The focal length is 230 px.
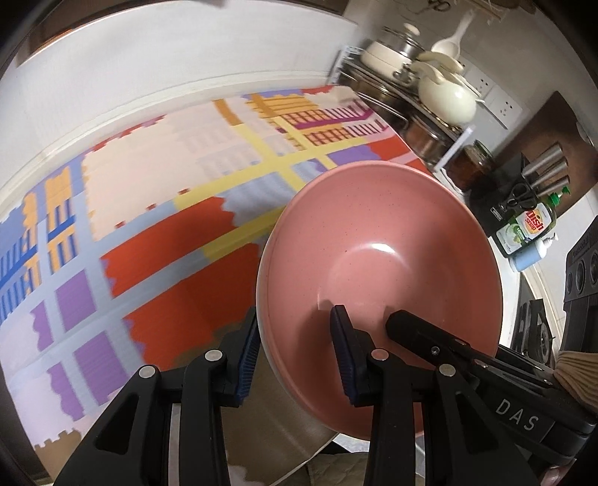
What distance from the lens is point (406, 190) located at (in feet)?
0.37

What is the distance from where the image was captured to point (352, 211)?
114mm

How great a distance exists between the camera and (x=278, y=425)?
0.18 meters

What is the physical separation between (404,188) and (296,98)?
0.49 metres

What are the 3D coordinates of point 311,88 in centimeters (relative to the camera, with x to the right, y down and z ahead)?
(3.9, -44.4, 50.2)

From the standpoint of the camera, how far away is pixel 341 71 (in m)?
0.47

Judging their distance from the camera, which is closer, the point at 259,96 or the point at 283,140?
the point at 283,140

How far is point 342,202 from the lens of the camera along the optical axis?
10.9 centimetres

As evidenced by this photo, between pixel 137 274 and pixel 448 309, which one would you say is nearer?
pixel 448 309

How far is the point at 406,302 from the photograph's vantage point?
12.9 cm

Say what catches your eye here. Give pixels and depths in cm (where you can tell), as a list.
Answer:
- jar [471,165]: 42.7 cm
- cream ladle [446,47]
- pink bowl [381,247]: 13.0 cm
- colourful patterned mat [157,202]: 25.4 cm

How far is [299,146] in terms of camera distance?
0.38 meters

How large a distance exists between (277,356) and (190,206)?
0.25 metres

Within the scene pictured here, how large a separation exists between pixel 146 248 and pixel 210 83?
1.151 feet

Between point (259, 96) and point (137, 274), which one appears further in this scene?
point (259, 96)

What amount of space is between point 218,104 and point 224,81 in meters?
0.06

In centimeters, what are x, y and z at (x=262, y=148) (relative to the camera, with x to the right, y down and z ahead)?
(-5.6, -17.2, 34.7)

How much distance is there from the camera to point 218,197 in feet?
0.92
